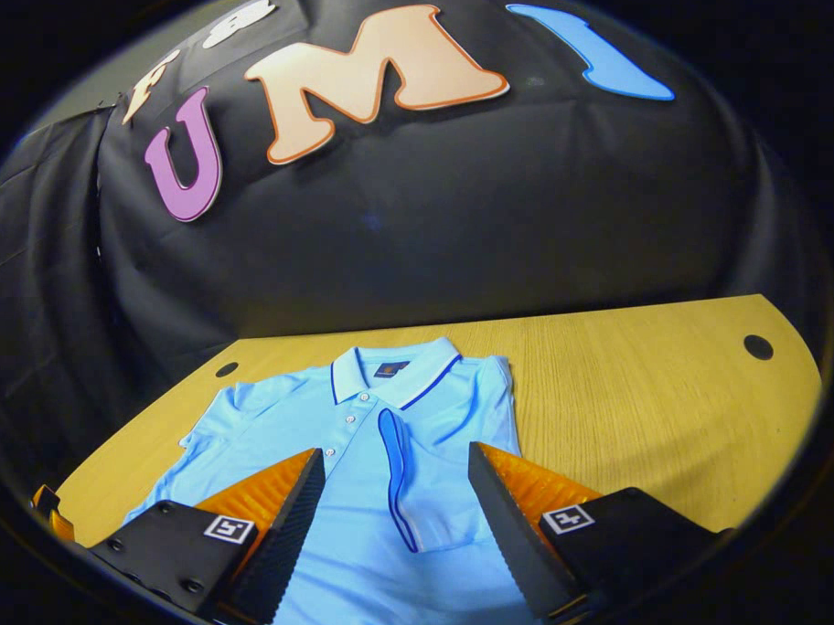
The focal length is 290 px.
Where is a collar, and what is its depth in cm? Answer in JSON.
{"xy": [433, 356], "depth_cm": 35.4}
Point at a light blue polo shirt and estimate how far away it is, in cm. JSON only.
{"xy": [412, 427], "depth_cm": 25.2}
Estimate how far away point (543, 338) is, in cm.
34.4
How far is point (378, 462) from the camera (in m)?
0.218
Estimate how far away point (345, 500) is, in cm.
18.7
